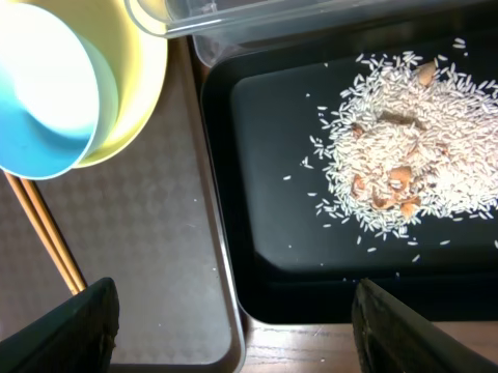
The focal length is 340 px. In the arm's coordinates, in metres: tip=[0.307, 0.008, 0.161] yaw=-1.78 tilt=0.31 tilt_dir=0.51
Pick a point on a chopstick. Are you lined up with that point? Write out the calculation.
Chopstick: at (34, 216)
Going straight down, the gripper lands at: (278, 187)
Gap right in the image ≈ -0.227 m
Gap up in the image ≈ -0.039 m
Image right, in the arm's axes = (cos(yaw), sin(yaw)) = (cos(-1.78), sin(-1.78)) = (-0.208, -0.978)
Image up, in the arm's axes = (-sin(yaw), cos(yaw)) = (0.978, -0.208)
Move = gap right × image right + gap up × image up = -0.227 × (-0.208, -0.978) + (-0.039) × (0.978, -0.208) = (0.009, 0.230) m
Target = tip + move = (0.307, 0.008) + (0.009, 0.230) = (0.316, 0.238) m
Length of the move = √(0.009² + 0.230²) = 0.230 m
Lined up (within 0.02 m)? 0.230 ≥ 0.02, so no
